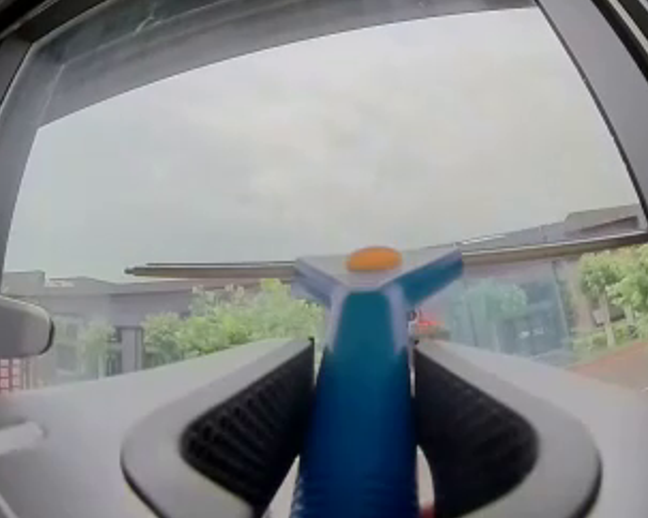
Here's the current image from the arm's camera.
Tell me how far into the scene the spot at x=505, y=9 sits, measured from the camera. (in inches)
Approximately 8.3 in.
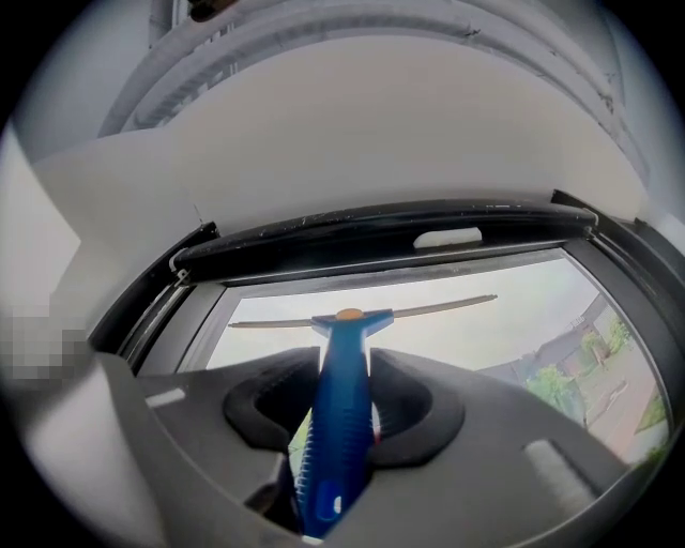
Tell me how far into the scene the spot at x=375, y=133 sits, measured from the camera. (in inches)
Approximately 8.2 in.
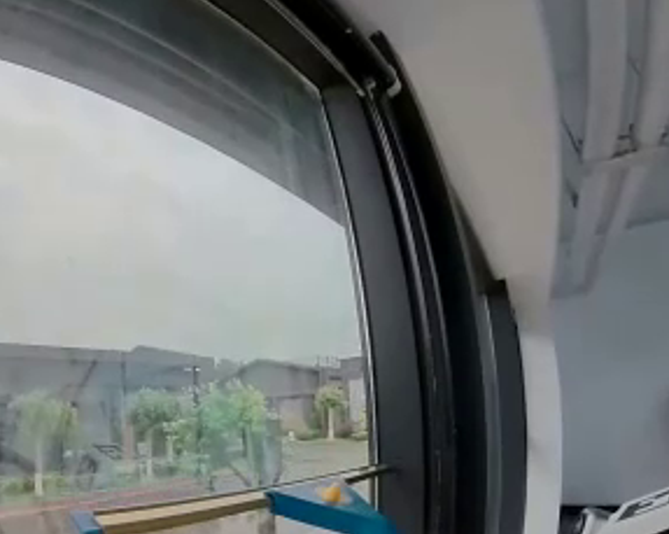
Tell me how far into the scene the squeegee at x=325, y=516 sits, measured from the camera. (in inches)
Approximately 7.6 in.
